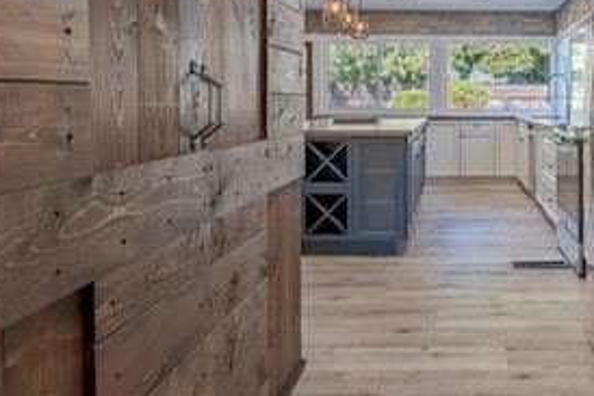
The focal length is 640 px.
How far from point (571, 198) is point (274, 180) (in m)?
2.59

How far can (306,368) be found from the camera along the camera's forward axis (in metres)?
2.97

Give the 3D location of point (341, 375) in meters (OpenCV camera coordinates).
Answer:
(0.22, 0.74, 2.88)

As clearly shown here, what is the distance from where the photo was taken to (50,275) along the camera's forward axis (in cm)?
118

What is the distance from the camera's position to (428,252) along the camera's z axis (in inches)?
189

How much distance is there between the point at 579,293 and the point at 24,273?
327 cm

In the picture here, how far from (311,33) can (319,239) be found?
4.52 metres

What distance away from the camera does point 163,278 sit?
1.61m

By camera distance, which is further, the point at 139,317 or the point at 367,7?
the point at 367,7

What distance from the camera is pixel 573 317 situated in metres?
3.27

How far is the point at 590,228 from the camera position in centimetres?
308

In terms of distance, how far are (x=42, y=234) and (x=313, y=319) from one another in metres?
2.57

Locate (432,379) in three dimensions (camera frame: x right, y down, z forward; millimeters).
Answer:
(581, 752, 2740)

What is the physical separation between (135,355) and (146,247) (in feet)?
0.73

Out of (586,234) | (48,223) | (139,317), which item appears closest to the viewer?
(48,223)

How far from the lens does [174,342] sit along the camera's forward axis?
66.5 inches

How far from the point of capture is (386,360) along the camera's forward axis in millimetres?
2981

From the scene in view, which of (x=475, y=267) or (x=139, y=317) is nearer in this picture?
(x=139, y=317)

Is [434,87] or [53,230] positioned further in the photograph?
[434,87]

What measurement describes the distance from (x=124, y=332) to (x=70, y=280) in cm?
27

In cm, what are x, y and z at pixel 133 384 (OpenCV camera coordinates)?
(-31, 37, 151)

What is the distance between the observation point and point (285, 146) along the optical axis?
8.25ft

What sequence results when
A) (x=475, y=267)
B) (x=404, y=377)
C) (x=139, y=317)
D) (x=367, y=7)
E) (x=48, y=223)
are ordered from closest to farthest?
1. (x=48, y=223)
2. (x=139, y=317)
3. (x=404, y=377)
4. (x=475, y=267)
5. (x=367, y=7)
